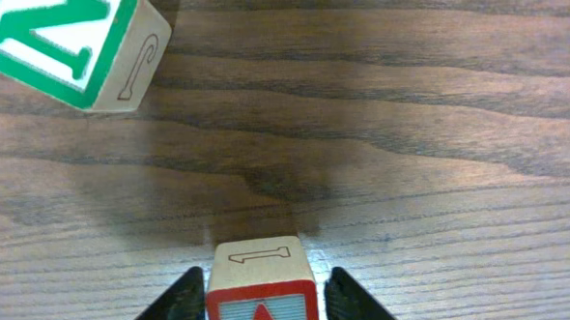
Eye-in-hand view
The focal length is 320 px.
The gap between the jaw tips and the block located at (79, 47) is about 78 millimeters.
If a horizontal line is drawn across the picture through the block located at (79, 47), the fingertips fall below it.
